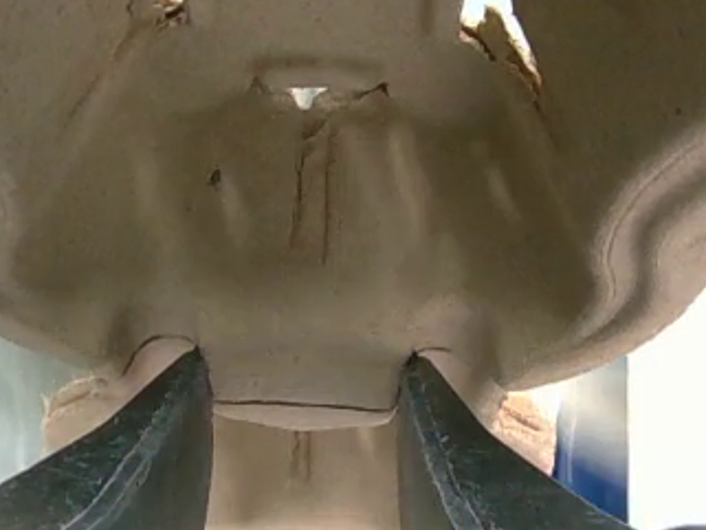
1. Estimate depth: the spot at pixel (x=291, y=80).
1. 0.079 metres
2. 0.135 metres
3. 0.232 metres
2
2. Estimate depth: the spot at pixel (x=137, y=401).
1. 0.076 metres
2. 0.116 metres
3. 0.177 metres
2
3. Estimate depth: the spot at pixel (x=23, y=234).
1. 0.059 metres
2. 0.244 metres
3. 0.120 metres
3
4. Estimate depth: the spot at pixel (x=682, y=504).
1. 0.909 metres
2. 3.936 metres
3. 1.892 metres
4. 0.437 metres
4
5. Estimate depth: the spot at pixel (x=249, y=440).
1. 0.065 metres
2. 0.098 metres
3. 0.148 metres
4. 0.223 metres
3
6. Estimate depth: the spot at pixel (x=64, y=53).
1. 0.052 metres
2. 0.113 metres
2
